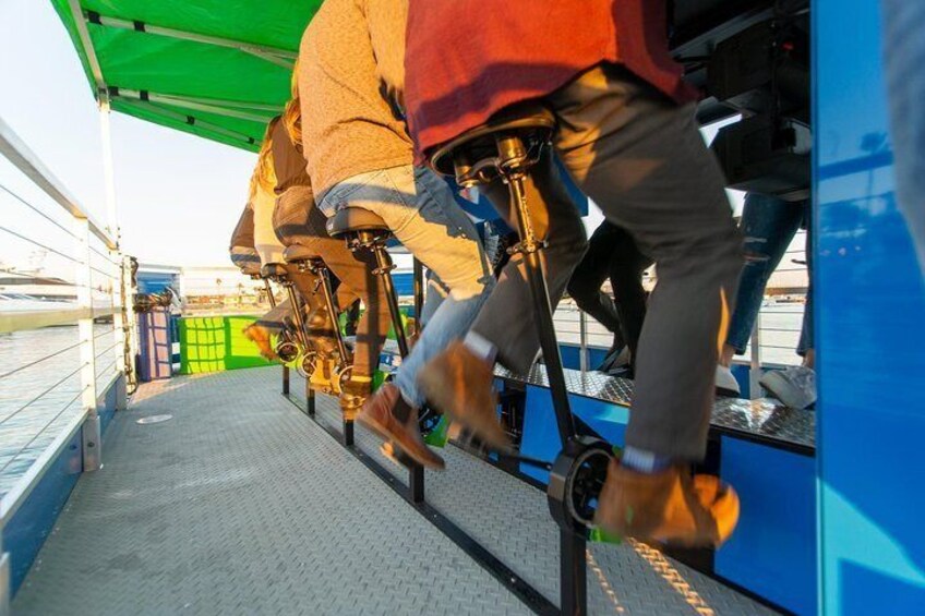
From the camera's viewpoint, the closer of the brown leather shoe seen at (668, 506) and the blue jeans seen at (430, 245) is the brown leather shoe.
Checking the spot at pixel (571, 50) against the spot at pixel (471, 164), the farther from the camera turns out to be the spot at pixel (471, 164).
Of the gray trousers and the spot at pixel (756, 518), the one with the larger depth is the spot at pixel (756, 518).
